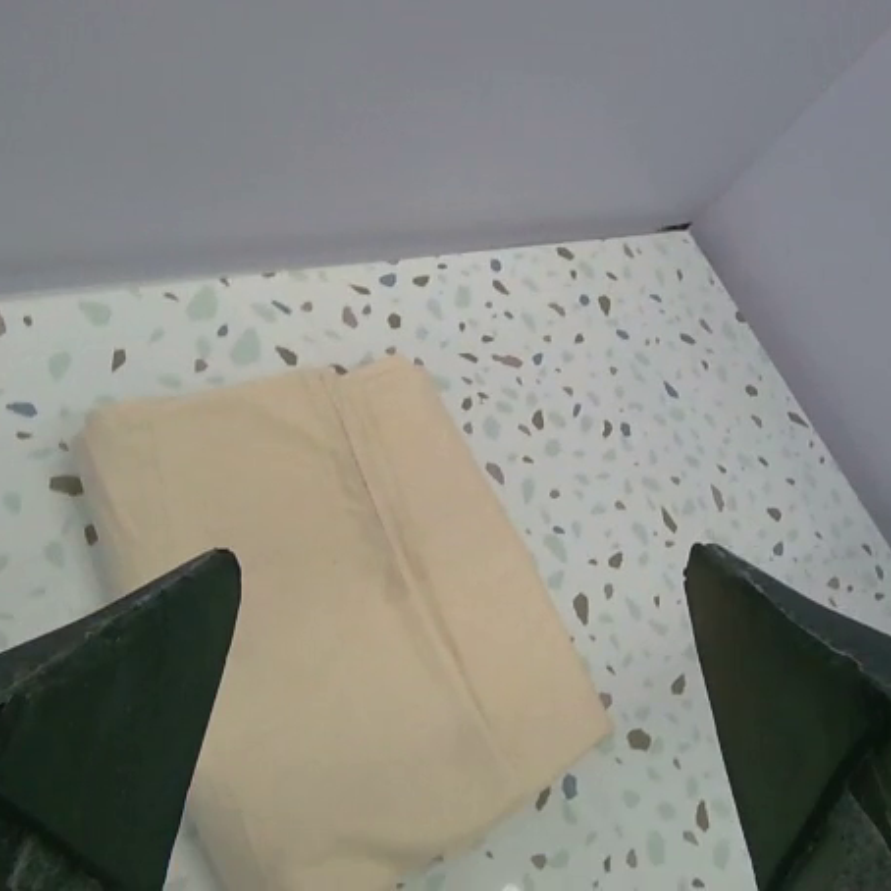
Q1. what's the side-to-side gap from the fingers to the cloth seen at (407, 693)
In mm, please. Number only. Positive means right.
A1. -50

Q2. Estimate the camera's range to the cloth seen at (407, 693). In mm, please. Number only.
A2. 456

